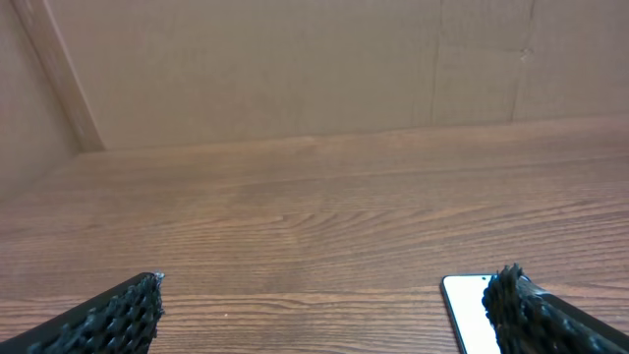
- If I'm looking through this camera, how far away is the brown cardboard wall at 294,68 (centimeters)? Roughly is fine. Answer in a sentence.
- Seen from the camera, the brown cardboard wall at 294,68 lies at a depth of 57 centimeters.
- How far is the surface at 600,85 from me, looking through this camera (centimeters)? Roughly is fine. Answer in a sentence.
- Looking through the camera, the surface at 600,85 is about 56 centimeters away.
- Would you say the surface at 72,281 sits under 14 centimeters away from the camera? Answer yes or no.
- No.
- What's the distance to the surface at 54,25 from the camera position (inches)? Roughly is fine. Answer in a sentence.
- The surface at 54,25 lies at roughly 22 inches from the camera.
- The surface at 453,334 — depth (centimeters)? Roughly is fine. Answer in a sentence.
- The surface at 453,334 sits 25 centimeters from the camera.
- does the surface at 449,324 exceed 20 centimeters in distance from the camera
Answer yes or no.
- Yes.
